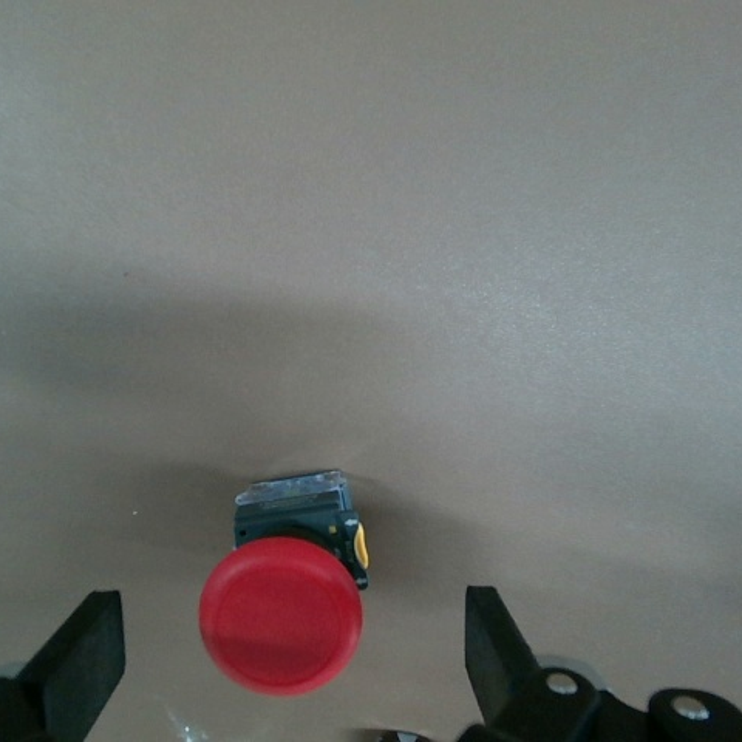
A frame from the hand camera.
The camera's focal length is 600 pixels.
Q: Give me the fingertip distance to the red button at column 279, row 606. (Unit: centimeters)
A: I'd put it at 2.7 centimeters.
